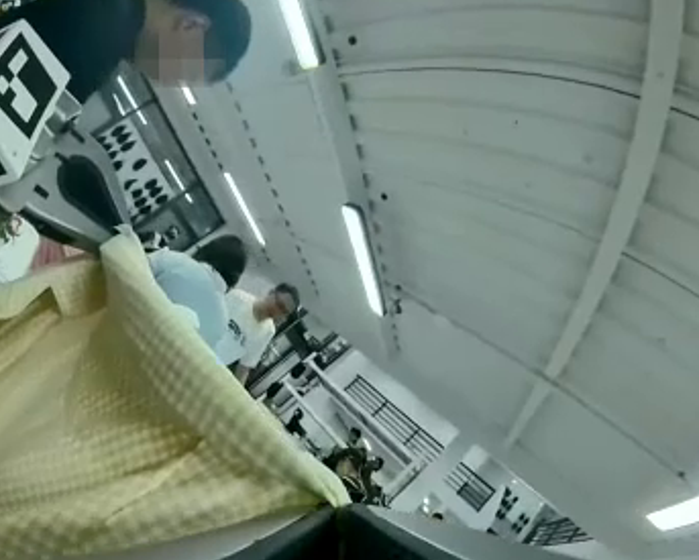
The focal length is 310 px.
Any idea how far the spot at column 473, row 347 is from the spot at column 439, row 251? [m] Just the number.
0.99

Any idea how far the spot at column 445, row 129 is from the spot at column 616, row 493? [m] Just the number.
3.33

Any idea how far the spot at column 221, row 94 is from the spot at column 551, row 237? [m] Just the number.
3.62

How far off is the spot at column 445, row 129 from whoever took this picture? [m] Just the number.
1.76

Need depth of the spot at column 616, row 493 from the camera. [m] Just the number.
1.83

